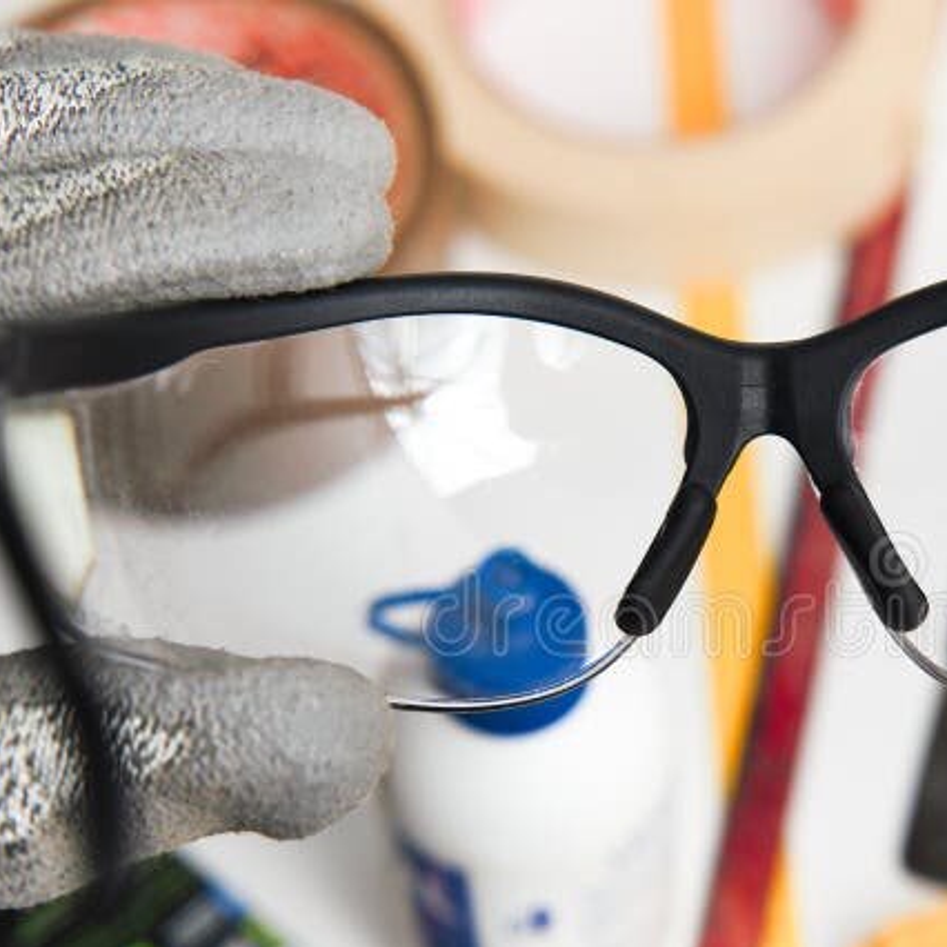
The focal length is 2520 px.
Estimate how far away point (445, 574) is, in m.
0.232
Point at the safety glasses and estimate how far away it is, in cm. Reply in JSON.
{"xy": [636, 425], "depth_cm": 22.6}
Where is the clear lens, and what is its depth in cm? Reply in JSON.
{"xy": [354, 494], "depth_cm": 23.3}
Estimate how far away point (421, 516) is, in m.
0.233
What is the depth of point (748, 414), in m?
0.218
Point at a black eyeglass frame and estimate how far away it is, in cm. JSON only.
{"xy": [803, 423], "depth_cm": 21.7}
